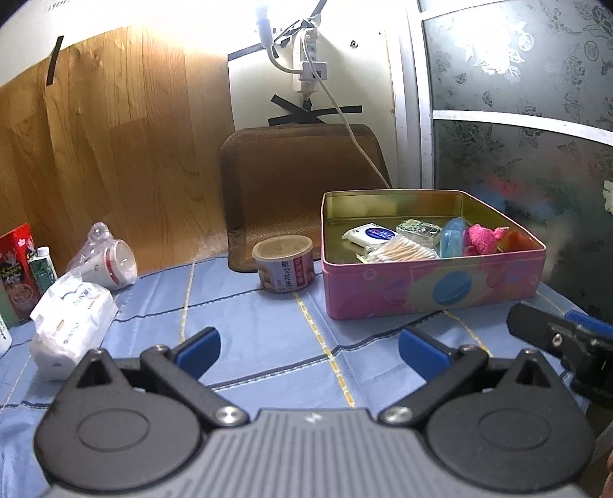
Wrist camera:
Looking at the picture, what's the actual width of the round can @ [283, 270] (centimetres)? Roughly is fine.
Looks like 7 cm.
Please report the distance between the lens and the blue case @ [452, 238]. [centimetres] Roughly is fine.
Looks like 33 cm.
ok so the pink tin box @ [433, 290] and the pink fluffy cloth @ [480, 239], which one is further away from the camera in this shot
That would be the pink fluffy cloth.
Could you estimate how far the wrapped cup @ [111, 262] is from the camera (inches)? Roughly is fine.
Depth: 16 in.
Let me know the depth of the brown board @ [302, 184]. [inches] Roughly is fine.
Somewhere near 22 in.
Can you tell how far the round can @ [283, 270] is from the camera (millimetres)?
The camera is 361 mm from the round can @ [283, 270].
